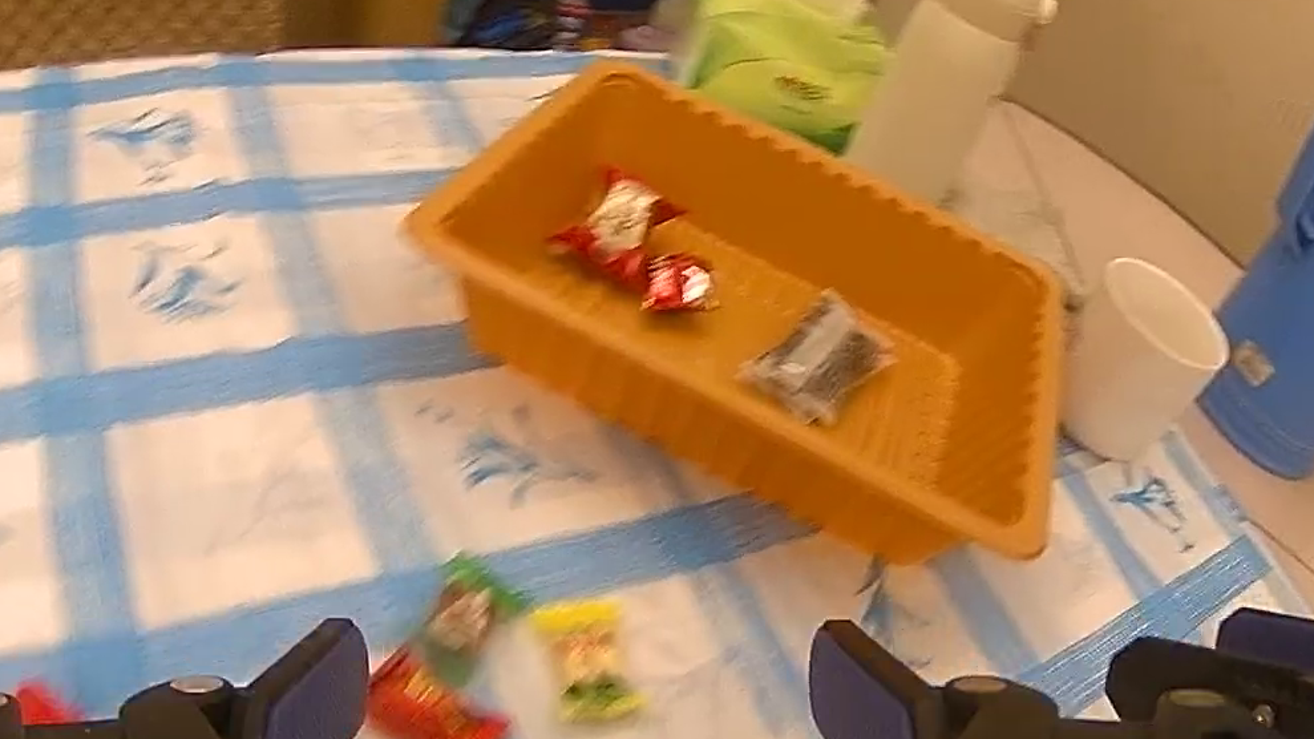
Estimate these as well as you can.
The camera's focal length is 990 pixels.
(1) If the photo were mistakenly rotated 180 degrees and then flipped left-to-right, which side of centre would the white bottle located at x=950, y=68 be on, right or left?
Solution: right
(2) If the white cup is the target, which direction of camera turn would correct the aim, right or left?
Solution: right
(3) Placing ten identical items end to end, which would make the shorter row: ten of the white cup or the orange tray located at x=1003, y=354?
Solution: the white cup
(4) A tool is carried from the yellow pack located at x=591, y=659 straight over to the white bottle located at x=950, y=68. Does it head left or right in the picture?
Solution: right
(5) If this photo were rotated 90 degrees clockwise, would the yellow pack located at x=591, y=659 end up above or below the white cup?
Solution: above
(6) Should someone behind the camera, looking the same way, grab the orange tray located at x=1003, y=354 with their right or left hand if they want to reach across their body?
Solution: left
